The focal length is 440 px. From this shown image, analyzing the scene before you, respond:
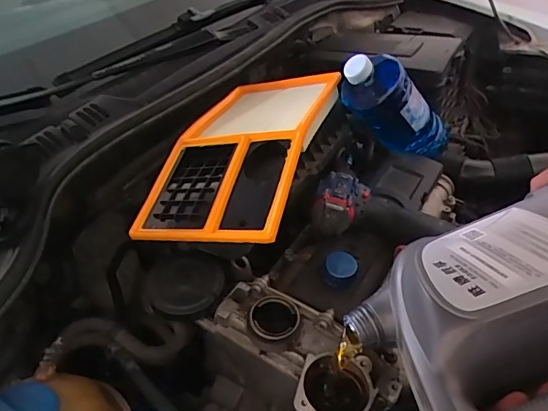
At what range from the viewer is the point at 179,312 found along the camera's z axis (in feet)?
1.598

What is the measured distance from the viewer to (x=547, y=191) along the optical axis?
0.463 m

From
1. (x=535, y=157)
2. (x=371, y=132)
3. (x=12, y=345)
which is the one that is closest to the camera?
(x=12, y=345)

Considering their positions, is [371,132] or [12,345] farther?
[371,132]

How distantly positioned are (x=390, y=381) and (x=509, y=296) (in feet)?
0.583

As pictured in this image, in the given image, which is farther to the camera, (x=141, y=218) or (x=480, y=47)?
(x=480, y=47)

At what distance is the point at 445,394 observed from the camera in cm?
31.0

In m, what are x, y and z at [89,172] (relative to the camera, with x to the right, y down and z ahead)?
(-0.248, -0.045, 0.595)

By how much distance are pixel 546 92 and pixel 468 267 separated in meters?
0.906

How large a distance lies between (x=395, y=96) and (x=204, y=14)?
0.426 metres

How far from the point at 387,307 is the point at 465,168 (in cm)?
49.6

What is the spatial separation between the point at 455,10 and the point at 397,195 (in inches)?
27.31

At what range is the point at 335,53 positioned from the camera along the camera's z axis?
1.022 m

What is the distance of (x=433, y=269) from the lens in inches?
15.45

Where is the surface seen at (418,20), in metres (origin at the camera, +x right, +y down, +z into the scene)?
(0.371, -0.474, 1.131)

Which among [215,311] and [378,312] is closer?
[378,312]

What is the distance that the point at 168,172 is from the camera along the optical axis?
589mm

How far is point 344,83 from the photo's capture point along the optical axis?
0.711 m

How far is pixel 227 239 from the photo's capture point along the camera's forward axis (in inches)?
18.74

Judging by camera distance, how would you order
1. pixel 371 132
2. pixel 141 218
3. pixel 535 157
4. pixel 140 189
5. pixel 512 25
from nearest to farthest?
1. pixel 141 218
2. pixel 140 189
3. pixel 371 132
4. pixel 535 157
5. pixel 512 25

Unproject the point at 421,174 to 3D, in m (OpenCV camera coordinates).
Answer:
(0.242, -0.051, 0.724)

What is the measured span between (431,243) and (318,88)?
369 millimetres

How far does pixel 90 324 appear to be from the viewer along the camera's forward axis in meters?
0.465
